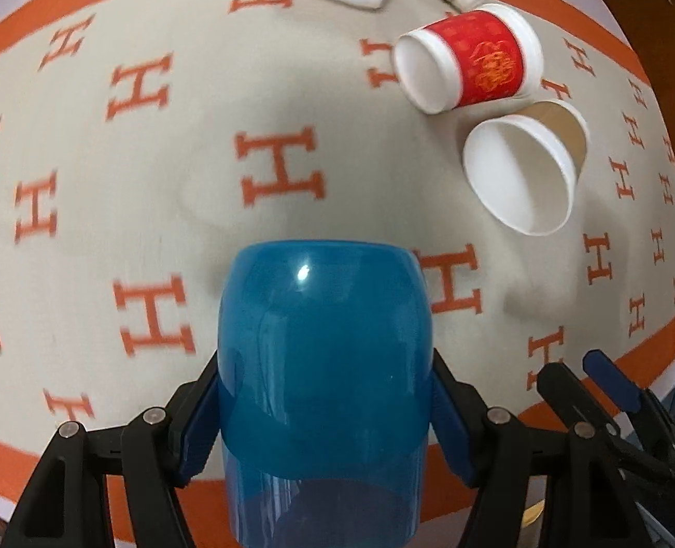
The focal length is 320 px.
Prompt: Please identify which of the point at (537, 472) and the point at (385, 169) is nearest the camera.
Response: The nearer one is the point at (537, 472).

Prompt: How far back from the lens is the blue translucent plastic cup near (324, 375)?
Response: Estimated at 81 millimeters.

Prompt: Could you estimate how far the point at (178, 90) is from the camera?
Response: The depth is 168 millimeters.

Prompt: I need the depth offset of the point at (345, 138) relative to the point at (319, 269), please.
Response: Something like 104 millimeters.

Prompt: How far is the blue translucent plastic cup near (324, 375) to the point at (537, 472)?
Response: Just about 69 millimeters.

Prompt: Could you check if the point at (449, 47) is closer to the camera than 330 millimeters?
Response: Yes

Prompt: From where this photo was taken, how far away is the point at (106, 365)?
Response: That's 161 millimeters.

